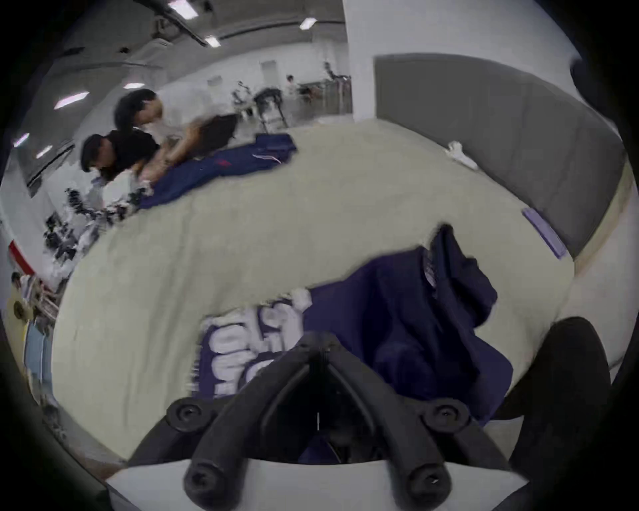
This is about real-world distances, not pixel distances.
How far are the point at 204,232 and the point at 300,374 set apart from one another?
33.9 cm

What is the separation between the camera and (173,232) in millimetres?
341

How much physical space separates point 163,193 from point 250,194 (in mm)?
425

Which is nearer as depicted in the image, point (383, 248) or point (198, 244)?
point (383, 248)

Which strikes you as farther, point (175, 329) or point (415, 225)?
point (415, 225)

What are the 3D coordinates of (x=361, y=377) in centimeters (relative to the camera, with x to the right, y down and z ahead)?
(1.9, 5.4, 7.2)

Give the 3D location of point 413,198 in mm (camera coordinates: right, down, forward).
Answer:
(175, -107, 317)

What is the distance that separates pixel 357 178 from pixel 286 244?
0.220 meters

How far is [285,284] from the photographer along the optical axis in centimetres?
23.3

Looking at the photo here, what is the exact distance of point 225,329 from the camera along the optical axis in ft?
0.646

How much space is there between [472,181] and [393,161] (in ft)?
0.708

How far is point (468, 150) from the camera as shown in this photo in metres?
0.432

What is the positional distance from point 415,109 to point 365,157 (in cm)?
46.6

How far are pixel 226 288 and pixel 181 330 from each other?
0.091 meters

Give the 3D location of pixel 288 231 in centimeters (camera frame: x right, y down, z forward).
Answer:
(-4.9, -4.0, 29.4)

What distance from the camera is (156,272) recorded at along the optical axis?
27.2 cm

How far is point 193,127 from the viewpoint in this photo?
774mm

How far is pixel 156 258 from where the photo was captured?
298mm

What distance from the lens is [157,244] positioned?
326mm

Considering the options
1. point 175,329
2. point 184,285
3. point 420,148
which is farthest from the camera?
point 420,148

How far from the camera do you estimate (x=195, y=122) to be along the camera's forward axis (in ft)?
2.548

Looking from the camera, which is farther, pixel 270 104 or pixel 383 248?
pixel 270 104

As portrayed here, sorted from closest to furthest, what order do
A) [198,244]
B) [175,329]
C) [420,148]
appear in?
[175,329] < [198,244] < [420,148]
